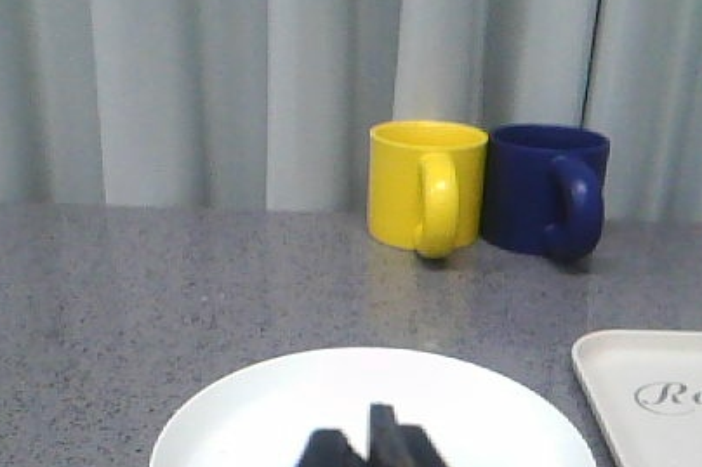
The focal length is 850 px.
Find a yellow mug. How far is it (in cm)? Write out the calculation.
Pixel: (424, 162)
Edge pixels: (368, 186), (481, 191)
Apparent span = sqrt((481 - 368)^2 + (191 - 186)^2) = 113 px
Actual span ≈ 8.4 cm
Depth = focal length * actual span / apparent span = 850 * 8.4 / 113 = 63.2 cm
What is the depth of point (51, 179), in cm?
74.6
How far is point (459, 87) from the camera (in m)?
0.674
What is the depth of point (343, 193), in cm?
72.0
